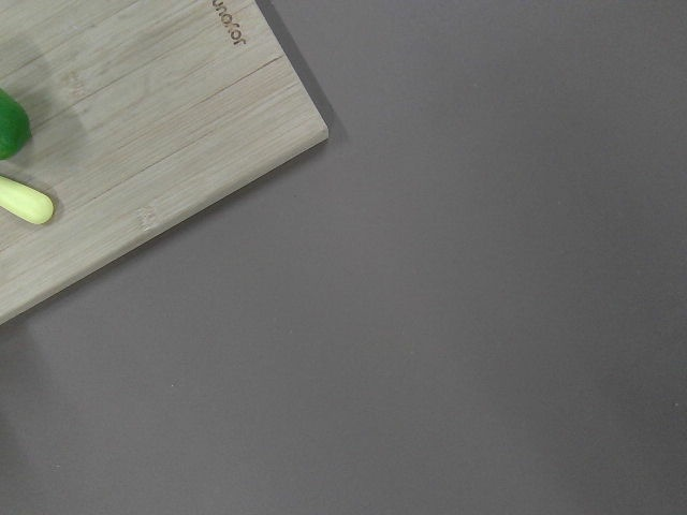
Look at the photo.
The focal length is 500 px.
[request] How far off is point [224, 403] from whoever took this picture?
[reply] About 36.6 centimeters from the camera.
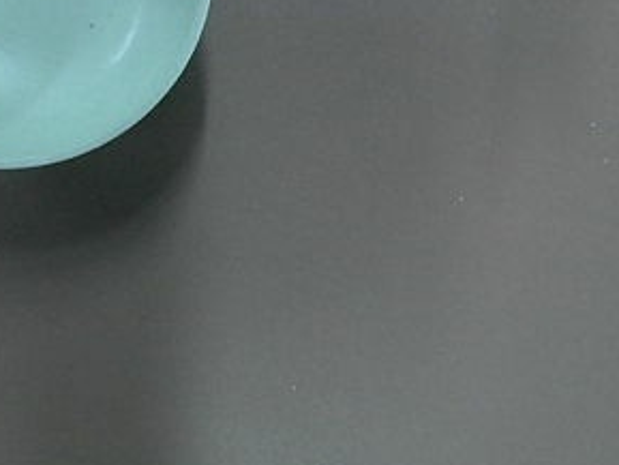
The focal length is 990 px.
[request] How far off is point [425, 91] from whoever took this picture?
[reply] About 37.7 centimeters from the camera.
